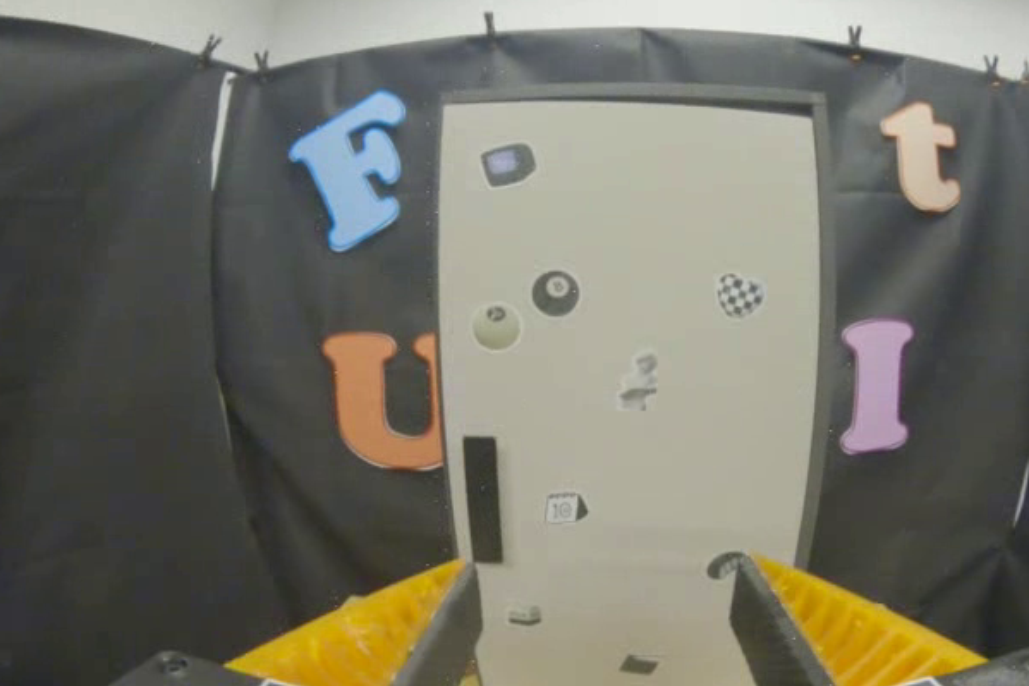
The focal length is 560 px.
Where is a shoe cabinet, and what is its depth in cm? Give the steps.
Pixel: (633, 413)
Endpoints: (440, 402), (818, 402)
Size in the image = 818 - 440 = 378 px
Physical size ≈ 36.2 cm
Distance = focal length · physical size / size in the image = 560 · 36.2 / 378 = 53.6 cm
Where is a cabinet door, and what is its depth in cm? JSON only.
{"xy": [660, 222], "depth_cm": 48.0}
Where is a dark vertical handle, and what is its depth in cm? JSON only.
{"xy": [483, 501], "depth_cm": 51.2}
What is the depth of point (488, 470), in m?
0.507
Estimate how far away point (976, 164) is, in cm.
94.0
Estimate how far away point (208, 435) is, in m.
0.912
